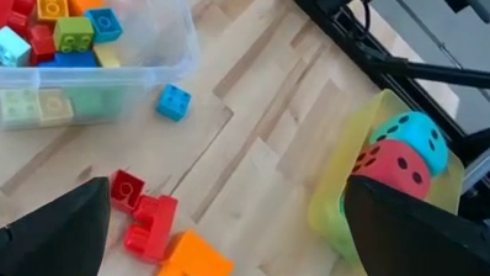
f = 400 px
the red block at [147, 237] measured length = 5.9 centimeters
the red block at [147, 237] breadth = 3.6 centimeters
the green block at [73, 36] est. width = 3.8 centimeters
